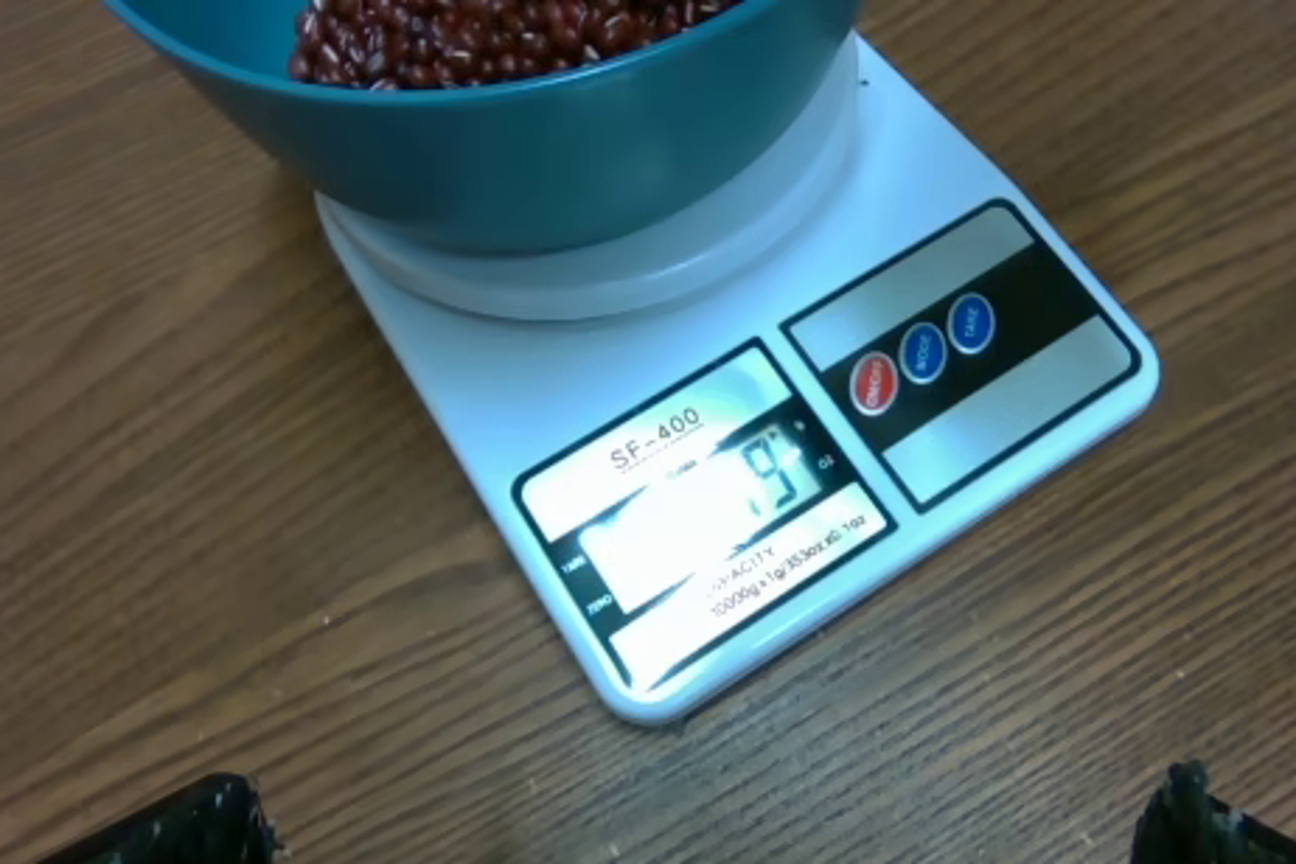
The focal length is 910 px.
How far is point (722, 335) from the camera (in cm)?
21.5
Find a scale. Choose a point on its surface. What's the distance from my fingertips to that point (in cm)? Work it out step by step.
Where the fingertips would meet: pixel (705, 831), depth ≈ 9.5 cm
Scale: pixel (756, 391), depth ≈ 21.1 cm
Forward = object depth - fingertip depth = 21.1 - 9.5 = 11.6 cm
Right of the fingertips ≈ 1.0 cm
Down from the fingertips ≈ -6.1 cm
Distance = √(forward² + right² + down²) = √(11.6² + 1.0² + (-6.1)²) = 13.1 cm
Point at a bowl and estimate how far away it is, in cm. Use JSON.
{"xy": [545, 164], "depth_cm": 15.9}
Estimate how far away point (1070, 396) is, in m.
0.21
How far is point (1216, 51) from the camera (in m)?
0.27
